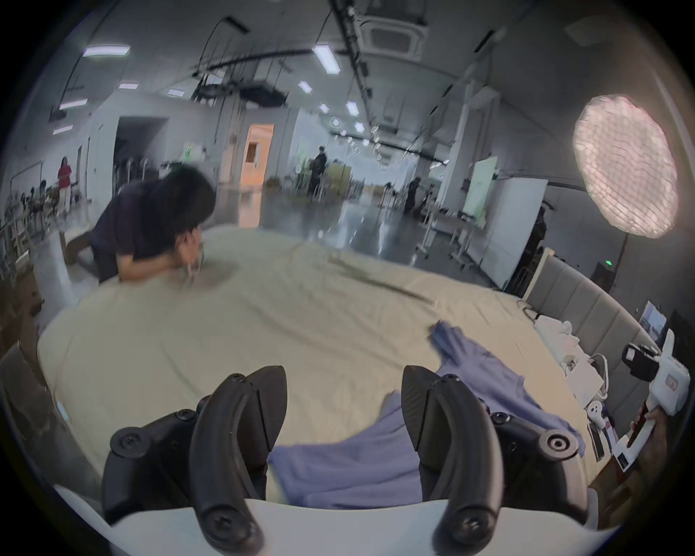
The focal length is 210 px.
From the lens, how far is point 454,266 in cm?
307.3

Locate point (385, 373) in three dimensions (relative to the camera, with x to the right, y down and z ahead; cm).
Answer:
(8.1, 20.3, 40.5)

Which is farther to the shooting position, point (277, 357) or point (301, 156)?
point (301, 156)

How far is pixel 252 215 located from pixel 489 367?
3.651 meters

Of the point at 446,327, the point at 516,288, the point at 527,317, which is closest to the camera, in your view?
the point at 446,327

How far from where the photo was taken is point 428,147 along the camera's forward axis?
588.2 cm

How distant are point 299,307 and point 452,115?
25.244 feet

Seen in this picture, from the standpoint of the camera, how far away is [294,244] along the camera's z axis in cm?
94.9

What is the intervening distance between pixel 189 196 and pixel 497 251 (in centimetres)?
378.1

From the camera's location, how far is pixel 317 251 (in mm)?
938

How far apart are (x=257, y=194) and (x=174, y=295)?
5.448m

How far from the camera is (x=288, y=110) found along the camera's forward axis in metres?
5.149

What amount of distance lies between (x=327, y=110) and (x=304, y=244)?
7.466 m

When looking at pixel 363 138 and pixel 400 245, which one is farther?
pixel 363 138

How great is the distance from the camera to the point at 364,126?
597.9 centimetres

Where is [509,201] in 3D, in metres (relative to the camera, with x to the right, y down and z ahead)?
(2.732, -1.316, 2.602)

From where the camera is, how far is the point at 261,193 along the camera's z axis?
16.911ft

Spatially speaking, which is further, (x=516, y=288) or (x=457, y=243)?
(x=457, y=243)

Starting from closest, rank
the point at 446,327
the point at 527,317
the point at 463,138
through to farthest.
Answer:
1. the point at 446,327
2. the point at 527,317
3. the point at 463,138

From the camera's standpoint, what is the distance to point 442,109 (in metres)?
4.778

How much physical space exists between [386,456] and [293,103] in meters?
8.345

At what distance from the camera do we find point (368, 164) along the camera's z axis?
21.359 ft

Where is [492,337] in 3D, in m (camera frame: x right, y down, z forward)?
(0.525, 0.213, 0.604)
